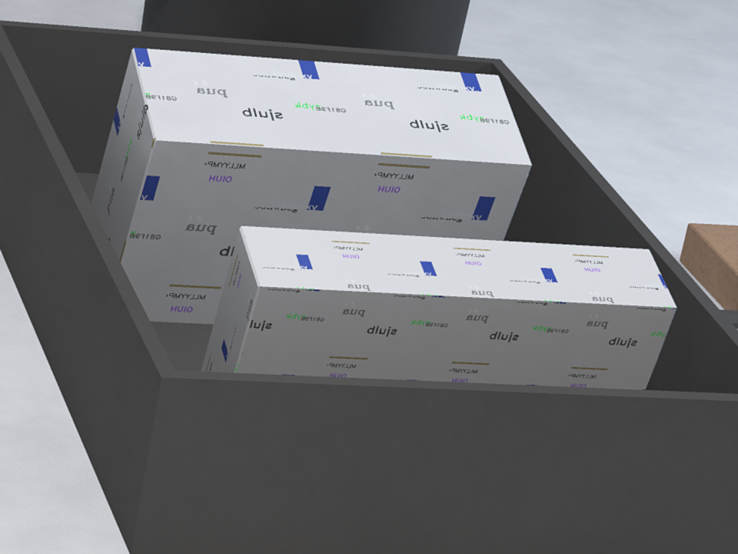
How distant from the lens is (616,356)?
1271mm

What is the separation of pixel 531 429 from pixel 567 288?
0.239ft

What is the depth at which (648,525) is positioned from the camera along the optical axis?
1.242 m

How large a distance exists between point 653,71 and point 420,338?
63.2 centimetres

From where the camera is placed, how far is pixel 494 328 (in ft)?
4.090

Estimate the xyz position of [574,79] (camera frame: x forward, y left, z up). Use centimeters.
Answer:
(180.0, -11.7, 11.2)

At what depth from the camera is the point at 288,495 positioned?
1190mm

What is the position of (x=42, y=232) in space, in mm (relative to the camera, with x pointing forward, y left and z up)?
(1347, 139, 19)

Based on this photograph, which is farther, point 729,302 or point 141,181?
point 729,302

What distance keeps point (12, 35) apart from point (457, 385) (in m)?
0.384

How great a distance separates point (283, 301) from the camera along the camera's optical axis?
121.3 cm

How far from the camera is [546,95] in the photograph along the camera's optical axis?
1765mm

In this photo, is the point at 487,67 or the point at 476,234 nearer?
the point at 476,234

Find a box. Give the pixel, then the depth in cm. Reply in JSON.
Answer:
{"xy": [294, 162], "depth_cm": 133.0}

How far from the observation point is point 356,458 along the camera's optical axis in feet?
3.908

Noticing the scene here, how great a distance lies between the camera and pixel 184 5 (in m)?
1.599

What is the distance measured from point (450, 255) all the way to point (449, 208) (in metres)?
0.117

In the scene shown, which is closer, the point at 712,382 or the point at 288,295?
the point at 288,295
